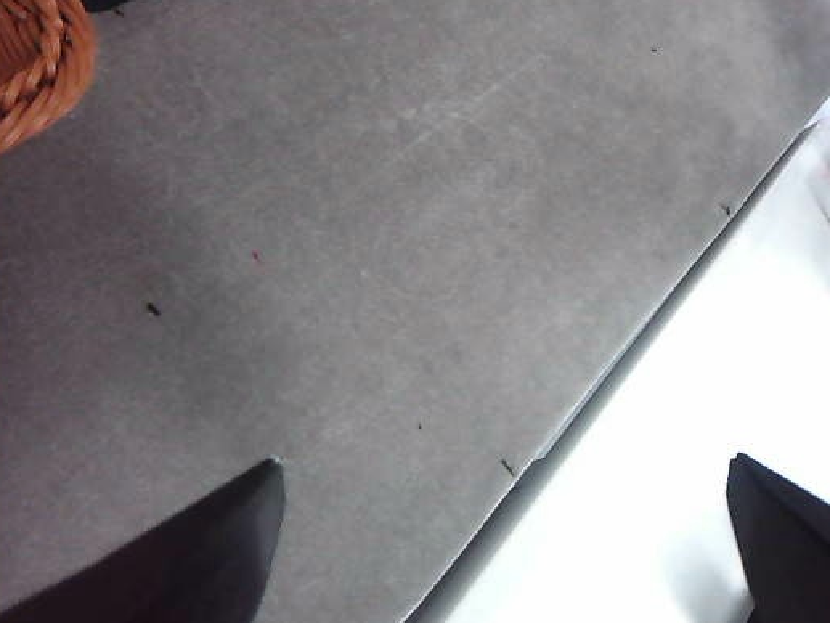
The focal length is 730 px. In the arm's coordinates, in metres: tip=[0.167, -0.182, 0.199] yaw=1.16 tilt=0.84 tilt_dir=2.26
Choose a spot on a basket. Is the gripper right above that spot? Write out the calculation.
Basket: pixel (23, 36)
Where the gripper would land: (299, 537)
Offset right in the picture ≈ -0.109 m
Offset up in the picture ≈ 0.139 m
Picture right, in the arm's axes = (cos(yaw), sin(yaw)) = (cos(1.16), sin(1.16)) = (0.399, 0.917)
Picture up, in the arm's axes = (-sin(yaw), cos(yaw)) = (-0.917, 0.399)
Move = offset right * picture right + offset up * picture up = -0.109 * (0.399, 0.917) + 0.139 * (-0.917, 0.399) = (-0.171, -0.044) m
Goal = tip + move = (0.167, -0.182) + (-0.171, -0.044) = (-0.004, -0.226) m
Length of the move = sqrt((-0.171)^2 + (-0.044)^2) = 0.177 m
Lined up (within 0.02 m)? 0.177 >= 0.02, so no
